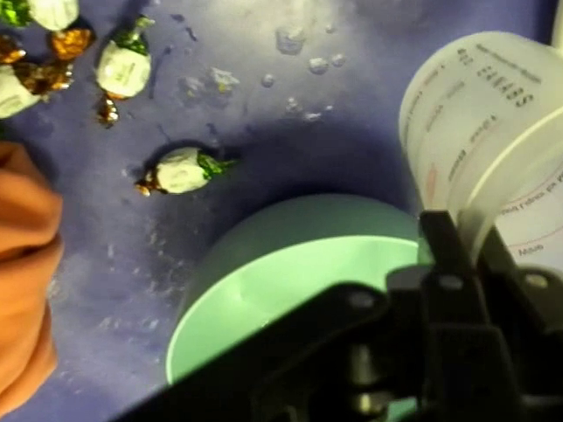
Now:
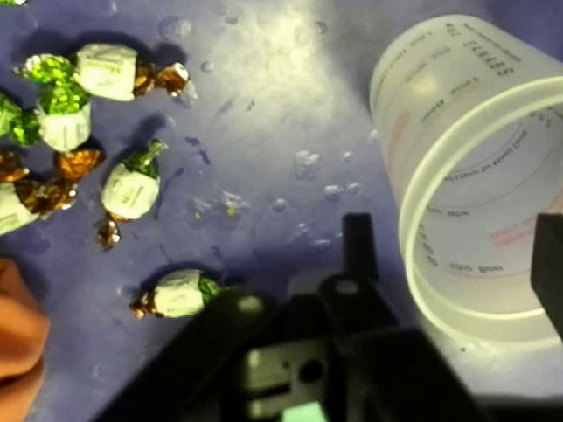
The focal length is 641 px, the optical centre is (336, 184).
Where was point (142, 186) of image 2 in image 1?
[133, 63]
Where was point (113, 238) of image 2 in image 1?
[112, 116]
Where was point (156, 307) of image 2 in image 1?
[160, 184]
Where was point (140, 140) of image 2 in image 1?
[127, 18]
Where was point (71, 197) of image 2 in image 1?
[68, 77]
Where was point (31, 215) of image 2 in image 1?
[32, 96]
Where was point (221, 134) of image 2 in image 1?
[205, 9]
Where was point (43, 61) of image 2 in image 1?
out of view
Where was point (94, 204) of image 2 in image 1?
[91, 86]
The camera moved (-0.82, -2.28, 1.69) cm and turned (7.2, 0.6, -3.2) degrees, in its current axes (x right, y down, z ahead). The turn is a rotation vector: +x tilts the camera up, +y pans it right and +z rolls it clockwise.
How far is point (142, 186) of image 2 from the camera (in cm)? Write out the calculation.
Match in image 1: (133, 63)
Lens distortion: small
Without the rotation = (133, 63) rotated by (-7.2, -0.6, 3.2) degrees = (134, 134)
Parallax in y = 134 - 186 = -52 px
Pixels from centre = 134 - 184 = -50 px
Depth = (focal length × move down - pixels from centre × move ahead) / parallax = (641 × (-2.28) - (-50) × 1.69) / (-52) = (-1461.48 - (-84.5)) / (-52) = -1376.98 / (-52) = 26.5 cm
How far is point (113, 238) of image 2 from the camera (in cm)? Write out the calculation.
Match in image 1: (112, 116)
Lens distortion: small
Without the rotation = (112, 116) rotated by (-7.2, -0.6, 3.2) degrees = (108, 184)
Parallax in y = 184 - 238 = -54 px
Pixels from centre = 184 - 184 = 0 px
Depth = (focal length × move down - pixels from centre × move ahead) / parallax = (641 × (-2.28) - 0 × 1.69) / (-54) = (-1461.48 - 0) / (-54) = -1461.48 / (-54) = 27.1 cm
